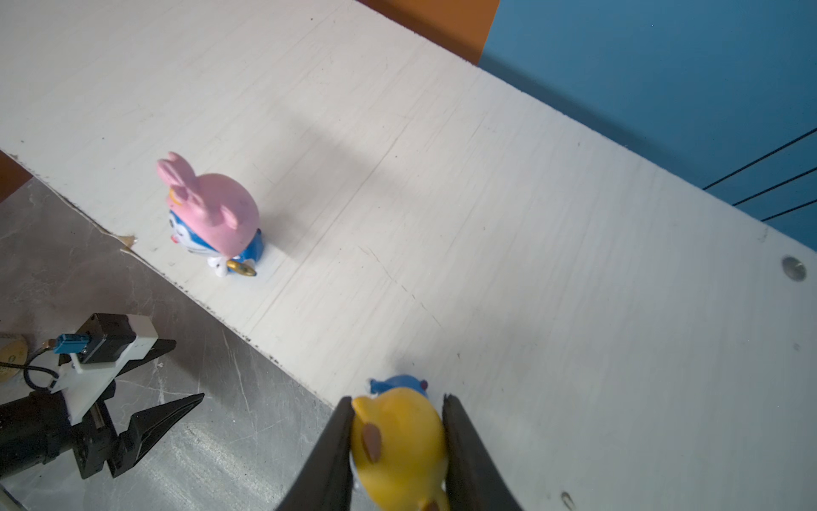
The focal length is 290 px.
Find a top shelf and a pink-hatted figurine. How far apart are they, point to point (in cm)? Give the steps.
Top shelf: pixel (530, 222), depth ≈ 15.1 cm
Pink-hatted figurine: pixel (212, 217), depth ≈ 9.1 cm
Offset across the image ≈ 12.9 cm
Depth offset = 15.1 - 9.1 = 6.0 cm
Straight-line distance = sqrt(offset across the image^2 + depth offset^2) = sqrt(12.9^2 + 6.0^2) = 14.2 cm
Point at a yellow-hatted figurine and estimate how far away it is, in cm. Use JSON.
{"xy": [398, 447], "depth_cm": 7.4}
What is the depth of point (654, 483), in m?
0.115
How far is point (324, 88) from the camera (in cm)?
17.0
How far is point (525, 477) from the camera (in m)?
0.112
